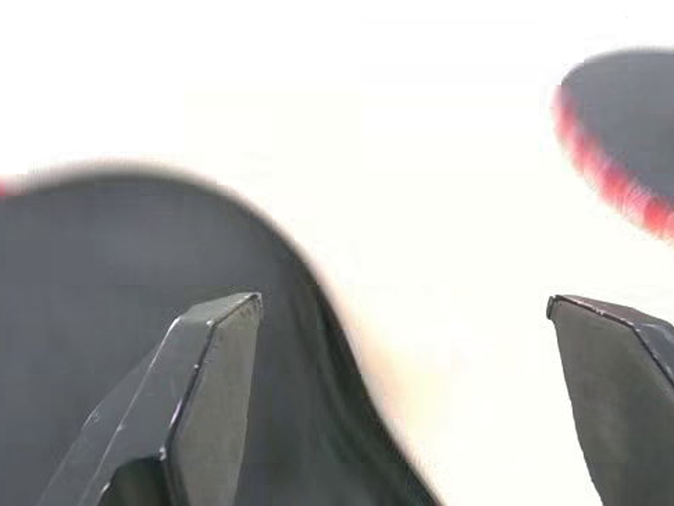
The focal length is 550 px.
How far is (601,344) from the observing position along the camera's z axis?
0.275 feet

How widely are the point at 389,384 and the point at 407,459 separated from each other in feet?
0.087

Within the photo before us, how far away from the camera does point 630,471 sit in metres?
0.073

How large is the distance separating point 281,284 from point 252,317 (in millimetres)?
106

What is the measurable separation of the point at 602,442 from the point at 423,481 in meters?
0.096

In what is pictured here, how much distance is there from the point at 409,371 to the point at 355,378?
19 millimetres

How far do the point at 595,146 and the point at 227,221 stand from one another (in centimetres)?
18.1

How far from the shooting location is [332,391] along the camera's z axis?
0.183 meters

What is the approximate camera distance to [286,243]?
8.88 inches

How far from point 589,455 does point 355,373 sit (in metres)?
0.110

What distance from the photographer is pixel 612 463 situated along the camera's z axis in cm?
7.8

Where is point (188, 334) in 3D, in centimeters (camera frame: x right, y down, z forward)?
(-2.1, 1.1, 7.7)

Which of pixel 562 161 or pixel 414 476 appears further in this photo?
pixel 562 161

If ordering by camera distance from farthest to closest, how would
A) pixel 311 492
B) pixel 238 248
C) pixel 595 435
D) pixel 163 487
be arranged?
1. pixel 238 248
2. pixel 311 492
3. pixel 595 435
4. pixel 163 487

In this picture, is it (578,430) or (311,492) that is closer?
(578,430)

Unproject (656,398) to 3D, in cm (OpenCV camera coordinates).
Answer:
(4.1, 1.9, 6.7)

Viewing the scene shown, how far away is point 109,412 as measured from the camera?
65 millimetres

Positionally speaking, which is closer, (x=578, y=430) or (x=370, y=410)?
(x=578, y=430)

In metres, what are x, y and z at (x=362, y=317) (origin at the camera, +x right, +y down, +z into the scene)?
(0.010, 0.024, 0.205)

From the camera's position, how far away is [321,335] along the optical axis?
198mm

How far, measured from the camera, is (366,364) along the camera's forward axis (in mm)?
193

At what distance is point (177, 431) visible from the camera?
0.063 meters

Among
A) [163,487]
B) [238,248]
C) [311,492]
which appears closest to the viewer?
[163,487]
